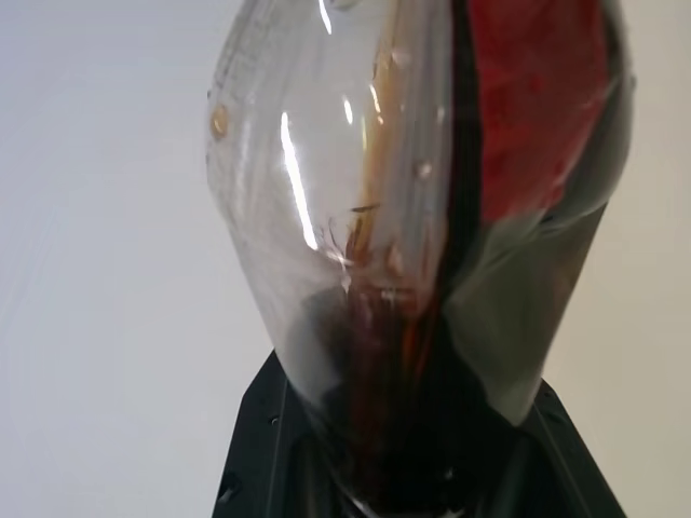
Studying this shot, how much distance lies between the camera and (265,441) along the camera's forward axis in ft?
0.208

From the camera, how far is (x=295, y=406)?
69mm

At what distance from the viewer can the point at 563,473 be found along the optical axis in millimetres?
62

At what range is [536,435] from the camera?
0.228ft

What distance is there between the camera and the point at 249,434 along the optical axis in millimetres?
65

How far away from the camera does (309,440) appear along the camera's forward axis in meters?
0.064

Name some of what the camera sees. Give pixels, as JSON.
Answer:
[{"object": "red label", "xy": [534, 118]}]

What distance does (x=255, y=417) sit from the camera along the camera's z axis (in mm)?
68
